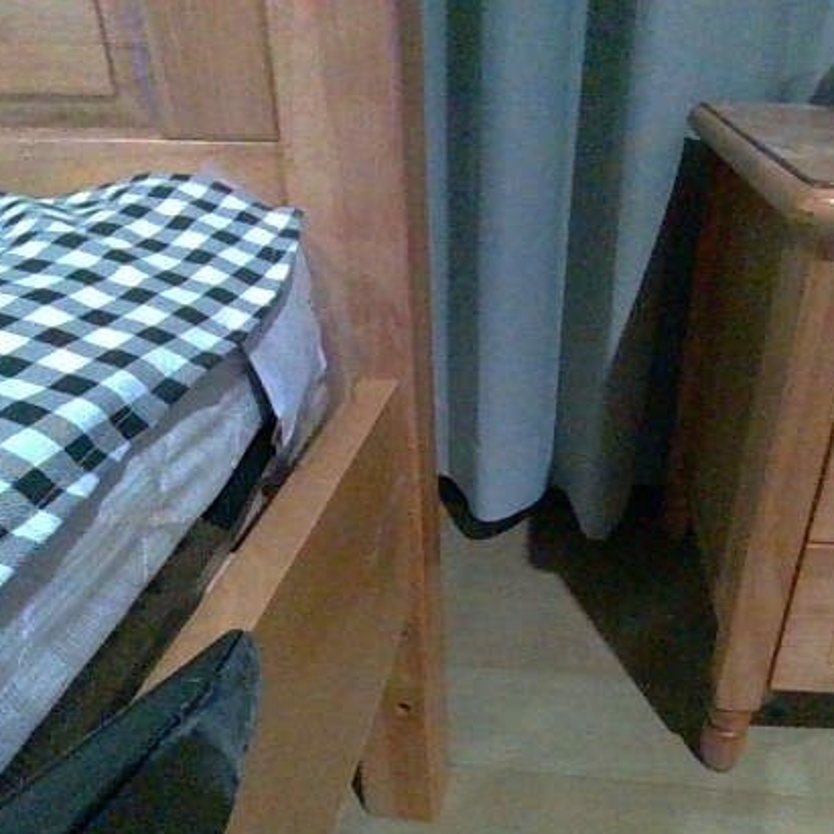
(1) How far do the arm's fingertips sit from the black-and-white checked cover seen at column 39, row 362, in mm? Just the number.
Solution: 205
